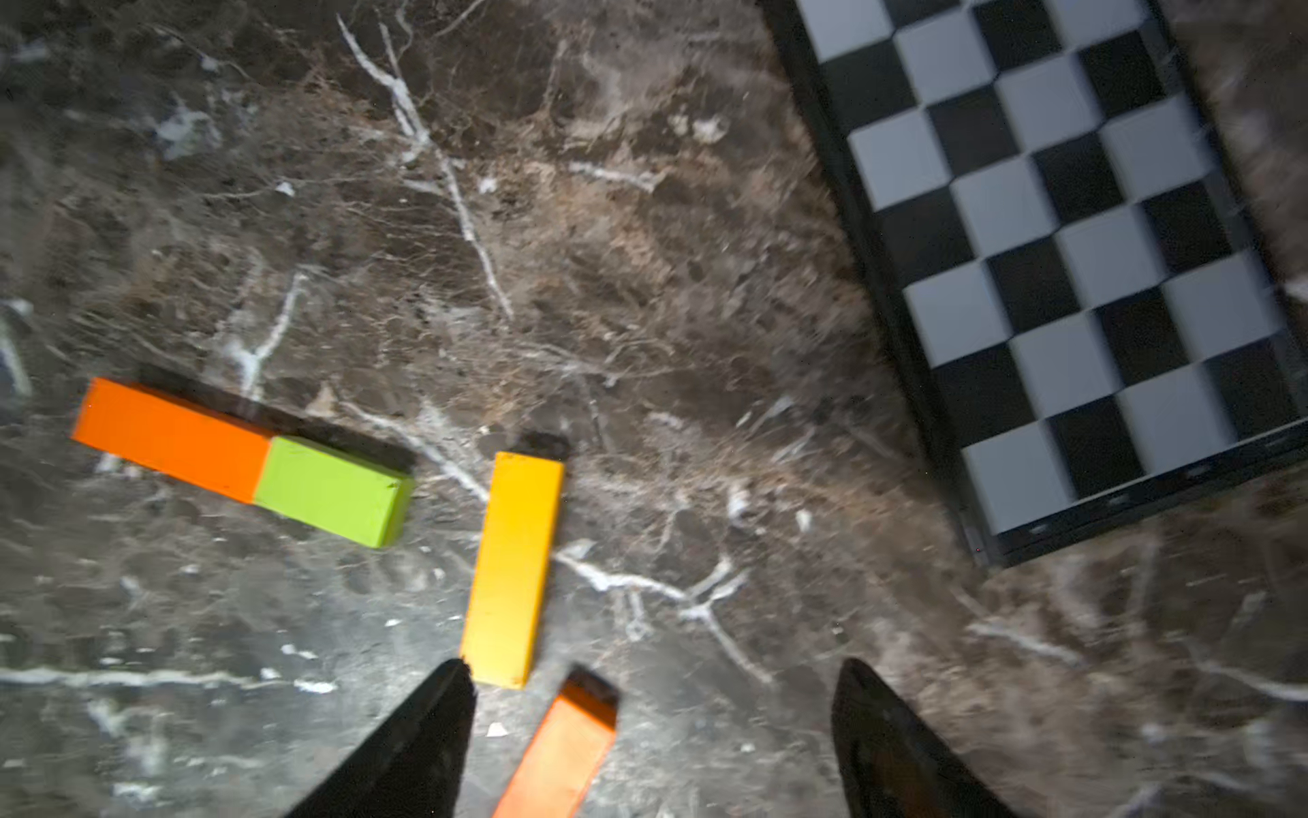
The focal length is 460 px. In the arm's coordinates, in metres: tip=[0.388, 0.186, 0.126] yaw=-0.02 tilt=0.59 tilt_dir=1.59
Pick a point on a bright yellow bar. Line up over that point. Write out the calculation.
Bright yellow bar: at (515, 532)
Where the gripper would land: (658, 572)
Gap right in the picture ≈ -0.061 m
Gap up in the picture ≈ 0.018 m
Picture right, in the arm's axes = (cos(yaw), sin(yaw)) = (cos(-0.02), sin(-0.02)) = (1.000, -0.020)
Picture up, in the arm's axes = (-sin(yaw), cos(yaw)) = (0.020, 1.000)
Move = gap right · picture right + gap up · picture up = -0.061 · (1.000, -0.020) + 0.018 · (0.020, 1.000) = (-0.061, 0.019) m
Target = tip + move = (0.388, 0.186) + (-0.061, 0.019) = (0.327, 0.205) m
Distance to move = √((-0.061)² + 0.019²) = 0.064 m
Lined up already (within 0.02 m)? 0.064 ≥ 0.02, so no
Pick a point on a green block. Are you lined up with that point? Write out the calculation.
Green block: at (320, 487)
Where the gripper would land: (658, 572)
Gap right in the picture ≈ -0.147 m
Gap up in the picture ≈ 0.036 m
Picture right, in the arm's axes = (cos(yaw), sin(yaw)) = (cos(-0.02), sin(-0.02)) = (1.000, -0.020)
Picture up, in the arm's axes = (-sin(yaw), cos(yaw)) = (0.020, 1.000)
Move = gap right · picture right + gap up · picture up = -0.147 · (1.000, -0.020) + 0.036 · (0.020, 1.000) = (-0.146, 0.039) m
Target = tip + move = (0.388, 0.186) + (-0.146, 0.039) = (0.242, 0.225) m
Distance to move = √((-0.146)² + 0.039²) = 0.151 m
Lined up (within 0.02 m)? 0.151 ≥ 0.02, so no
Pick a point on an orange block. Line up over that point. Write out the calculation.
Orange block: at (138, 424)
Where the gripper would land: (658, 572)
Gap right in the picture ≈ -0.232 m
Gap up in the picture ≈ 0.061 m
Picture right, in the arm's axes = (cos(yaw), sin(yaw)) = (cos(-0.02), sin(-0.02)) = (1.000, -0.020)
Picture up, in the arm's axes = (-sin(yaw), cos(yaw)) = (0.020, 1.000)
Move = gap right · picture right + gap up · picture up = -0.232 · (1.000, -0.020) + 0.061 · (0.020, 1.000) = (-0.231, 0.066) m
Target = tip + move = (0.388, 0.186) + (-0.231, 0.066) = (0.157, 0.252) m
Distance to move = √((-0.231)² + 0.066²) = 0.240 m
Lined up already (within 0.02 m)? 0.240 ≥ 0.02, so no
